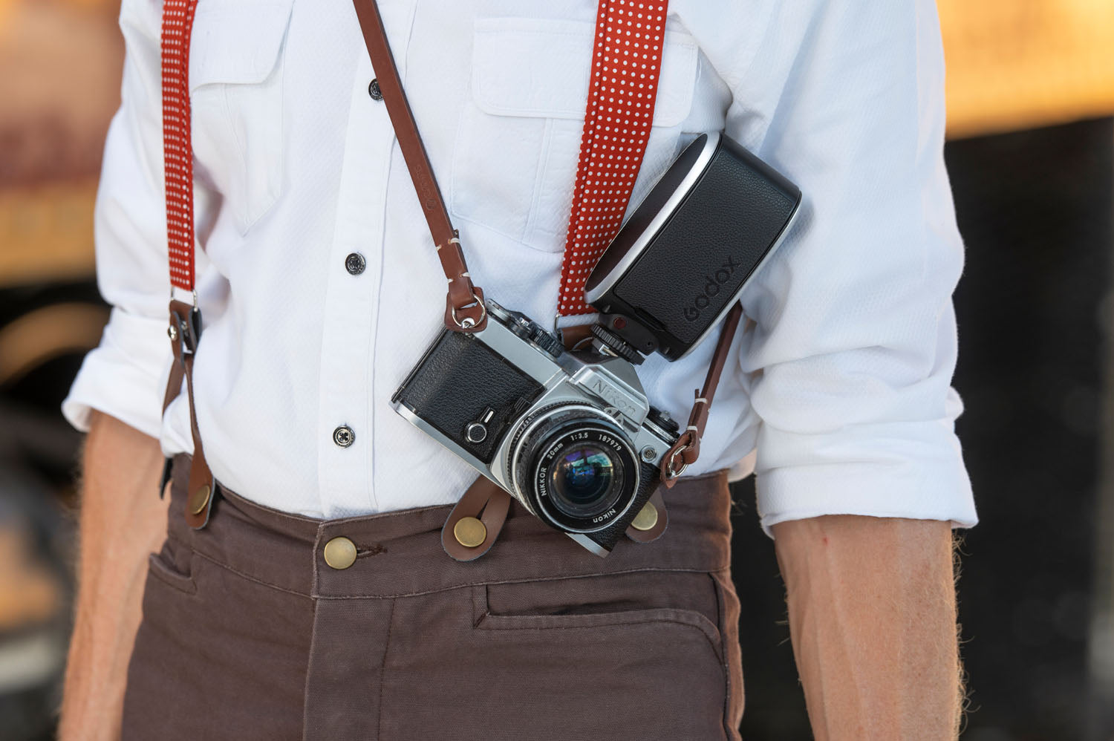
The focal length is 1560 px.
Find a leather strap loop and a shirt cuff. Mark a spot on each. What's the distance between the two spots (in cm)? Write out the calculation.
Leather strap loop: pixel (185, 370), depth ≈ 98.3 cm
Shirt cuff: pixel (873, 487), depth ≈ 88.0 cm
Offset in the image plane ≈ 41.7 cm
Depth offset = 98.3 − 88.0 = 10.3 cm
Distance = √(offset in the image plane² + depth offset²) = √(41.7² + 10.3²) = 43.0 cm
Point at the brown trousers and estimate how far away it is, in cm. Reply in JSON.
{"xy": [434, 631], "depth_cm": 88.1}
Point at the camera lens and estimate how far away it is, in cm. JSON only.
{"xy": [575, 468], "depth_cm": 83.4}
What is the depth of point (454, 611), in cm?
87.8
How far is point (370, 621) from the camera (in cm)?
88.1
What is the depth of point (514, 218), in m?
0.884
